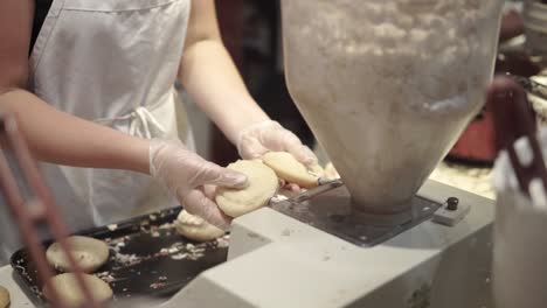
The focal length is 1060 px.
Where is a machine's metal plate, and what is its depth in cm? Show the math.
Location: (346, 219)
Opposite edges: (270, 205), (429, 218)
Size in the image = sqrt((429 - 270)^2 + (218 - 205)^2) = 160 px
Actual size ≈ 20.8 cm
Depth = focal length * actual size / size in the image = 1060 * 20.8 / 160 = 137.8 cm
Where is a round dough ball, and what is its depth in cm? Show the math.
Location: (251, 191)
Opposite edges: (222, 210), (270, 169)
Size in the image = sqrt((270 - 222)^2 + (210 - 169)^2) = 63 px
Actual size ≈ 8.9 cm
Depth = focal length * actual size / size in the image = 1060 * 8.9 / 63 = 149.7 cm
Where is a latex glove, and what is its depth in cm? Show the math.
Location: (192, 179)
Opposite edges: (150, 144), (230, 219)
Size in the image = sqrt((230 - 150)^2 + (219 - 144)^2) = 110 px
Actual size ≈ 16.9 cm
Depth = focal length * actual size / size in the image = 1060 * 16.9 / 110 = 162.9 cm
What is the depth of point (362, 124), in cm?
128.5
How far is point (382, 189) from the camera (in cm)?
135.5
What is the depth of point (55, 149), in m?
1.693
